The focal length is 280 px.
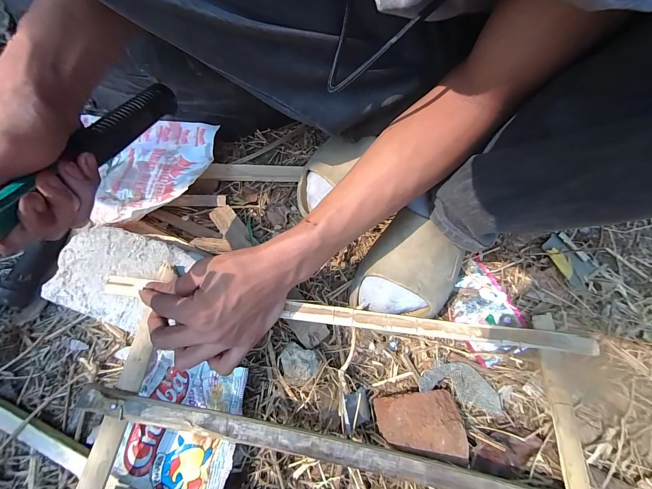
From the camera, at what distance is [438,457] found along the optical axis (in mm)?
264

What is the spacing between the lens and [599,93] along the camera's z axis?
15.9 centimetres

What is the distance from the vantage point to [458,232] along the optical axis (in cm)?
29.7

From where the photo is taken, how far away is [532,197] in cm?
19.1

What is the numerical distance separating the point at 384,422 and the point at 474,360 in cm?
13.4

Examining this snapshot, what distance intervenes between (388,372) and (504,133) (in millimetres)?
276

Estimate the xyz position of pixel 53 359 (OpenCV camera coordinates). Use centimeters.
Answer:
(-32.0, 13.5, 33.3)

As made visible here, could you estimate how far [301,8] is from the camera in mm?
234

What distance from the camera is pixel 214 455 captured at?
271 millimetres

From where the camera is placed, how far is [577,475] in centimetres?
26.0

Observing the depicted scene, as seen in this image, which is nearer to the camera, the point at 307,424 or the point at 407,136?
the point at 407,136

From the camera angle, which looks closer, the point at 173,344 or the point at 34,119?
the point at 34,119

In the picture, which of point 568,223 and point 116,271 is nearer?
point 568,223

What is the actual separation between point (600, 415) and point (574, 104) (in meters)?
0.32

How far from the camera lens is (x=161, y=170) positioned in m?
0.42

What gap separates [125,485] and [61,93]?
349 mm

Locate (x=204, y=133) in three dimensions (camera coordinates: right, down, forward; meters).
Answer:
(-0.186, -0.171, 0.435)

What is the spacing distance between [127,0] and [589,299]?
52.0cm

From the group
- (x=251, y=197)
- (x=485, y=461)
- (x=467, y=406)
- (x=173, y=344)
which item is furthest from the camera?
(x=251, y=197)

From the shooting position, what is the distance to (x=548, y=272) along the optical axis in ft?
1.12

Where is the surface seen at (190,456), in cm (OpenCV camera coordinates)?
(-13.1, 20.5, 27.4)

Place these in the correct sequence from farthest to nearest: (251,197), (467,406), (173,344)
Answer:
1. (251,197)
2. (467,406)
3. (173,344)

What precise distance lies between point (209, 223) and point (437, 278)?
1.078 feet
